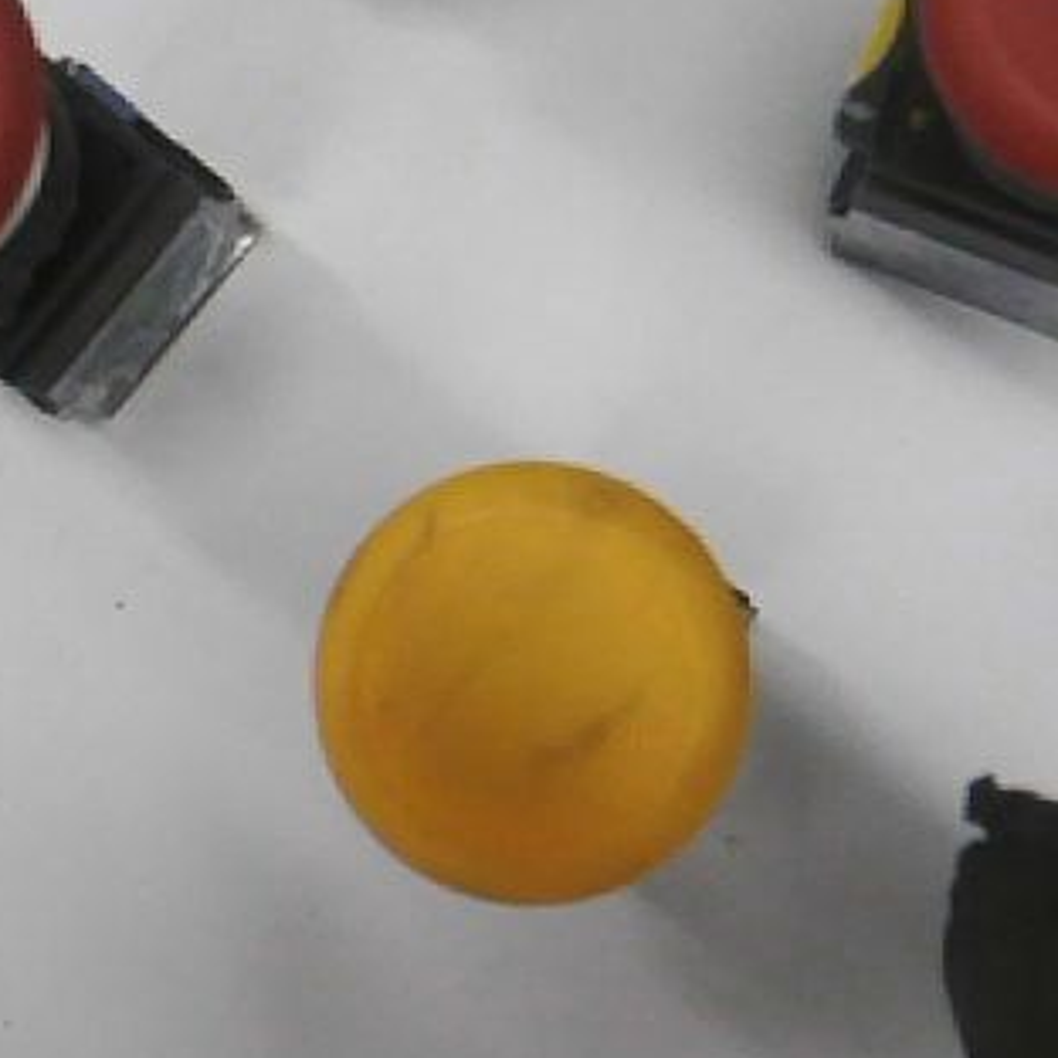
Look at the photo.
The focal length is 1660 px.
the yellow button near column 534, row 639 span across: 37 mm
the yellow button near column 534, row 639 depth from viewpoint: 142 mm
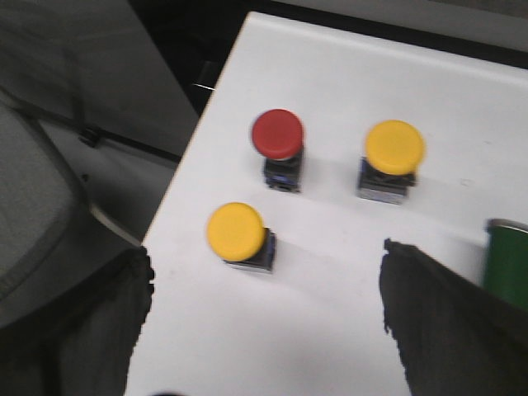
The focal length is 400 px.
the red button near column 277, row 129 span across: 35 mm
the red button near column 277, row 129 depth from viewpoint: 279 mm
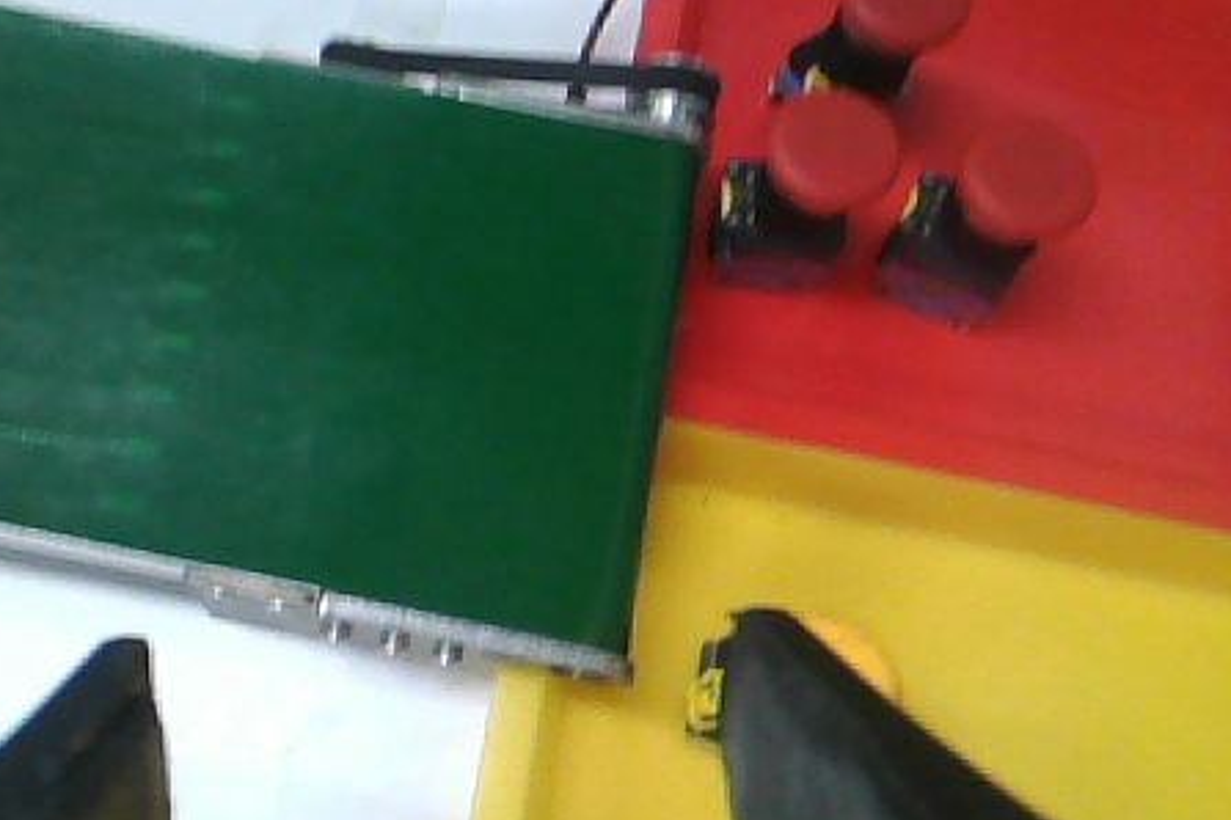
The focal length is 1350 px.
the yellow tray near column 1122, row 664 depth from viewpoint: 407 mm
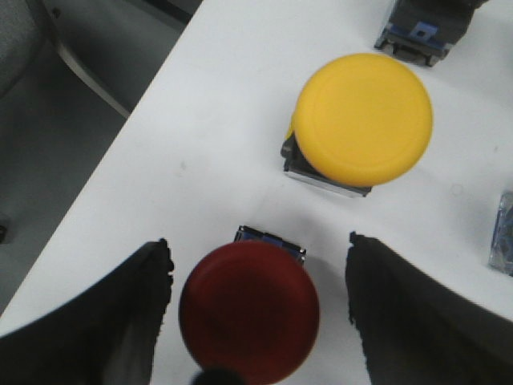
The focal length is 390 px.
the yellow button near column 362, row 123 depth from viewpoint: 109 mm
